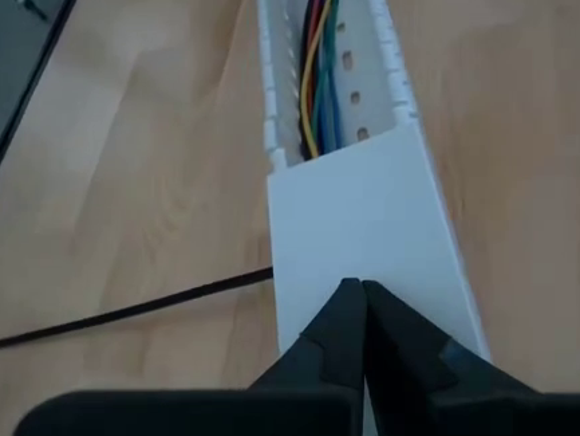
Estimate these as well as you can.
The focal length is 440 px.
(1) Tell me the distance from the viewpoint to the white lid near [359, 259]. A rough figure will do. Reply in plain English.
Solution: 4 inches.
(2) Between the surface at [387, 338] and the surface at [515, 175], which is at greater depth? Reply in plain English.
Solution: The farther one is the surface at [515, 175].
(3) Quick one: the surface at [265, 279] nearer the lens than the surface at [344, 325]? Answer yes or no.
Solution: No
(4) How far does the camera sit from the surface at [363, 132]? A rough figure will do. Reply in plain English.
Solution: I'd say 5 inches.
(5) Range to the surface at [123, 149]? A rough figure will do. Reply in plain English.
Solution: The surface at [123, 149] sits about 11 inches away.
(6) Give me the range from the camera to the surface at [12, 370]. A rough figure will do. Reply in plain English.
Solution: Close to 10 inches.
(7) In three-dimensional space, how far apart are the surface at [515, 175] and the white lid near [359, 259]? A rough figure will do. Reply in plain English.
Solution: 3 inches
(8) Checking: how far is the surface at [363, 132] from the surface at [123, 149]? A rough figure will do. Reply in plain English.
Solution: It comes to 8 inches.
